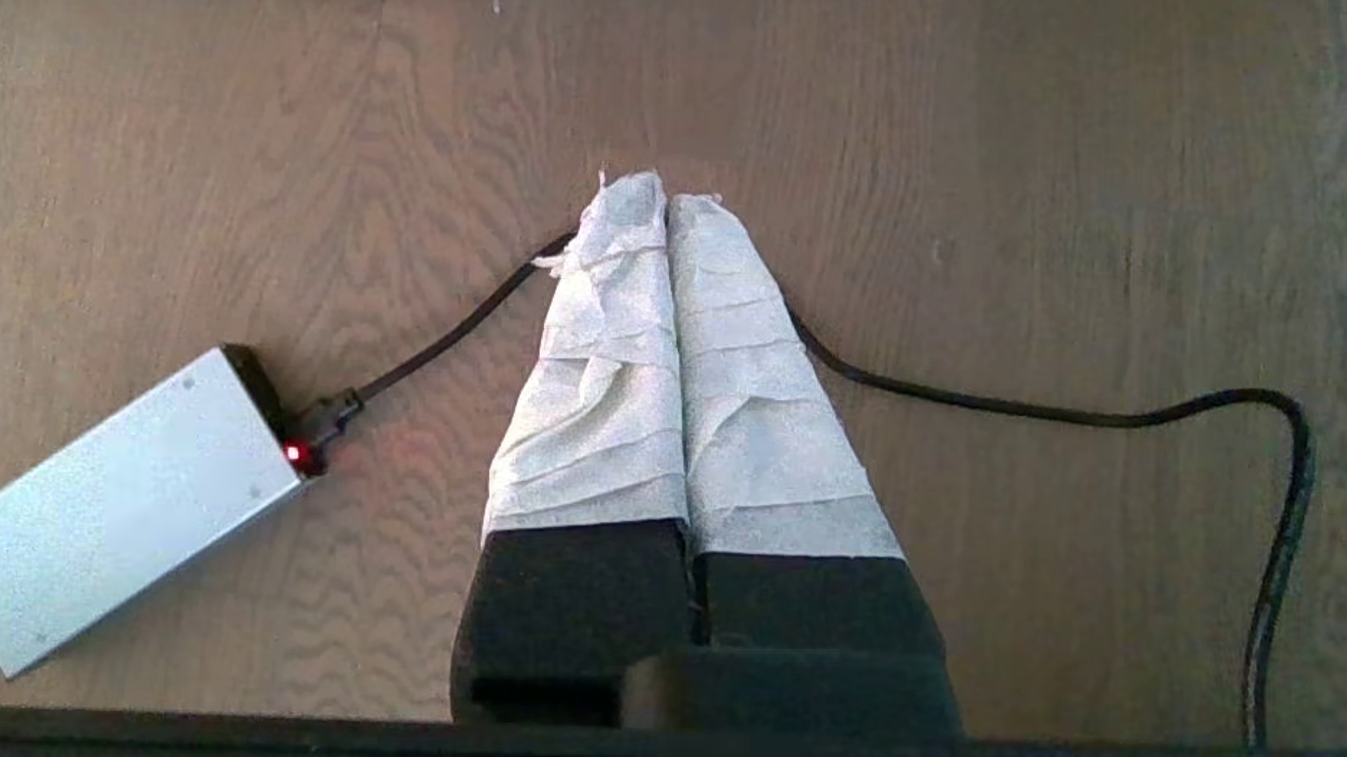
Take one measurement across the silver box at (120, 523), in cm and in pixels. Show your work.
Real size ≈ 10.3 cm
Endpoints: (69, 444), (157, 579)
Size in pixels = √((157 − 69)² + (579 − 444)²) = 161 px
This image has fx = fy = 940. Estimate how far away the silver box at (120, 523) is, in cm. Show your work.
Depth = focal length × real size ÷ size in pixels = 940 × 10.3 ÷ 161 = 60.1 cm
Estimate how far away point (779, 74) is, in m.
0.666
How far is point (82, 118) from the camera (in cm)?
67.3
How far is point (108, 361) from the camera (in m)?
0.652
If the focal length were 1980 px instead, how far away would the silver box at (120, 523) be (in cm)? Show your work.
Depth = focal length × real size ÷ size in pixels = 1980 × 10.3 ÷ 161 = 126.7 cm
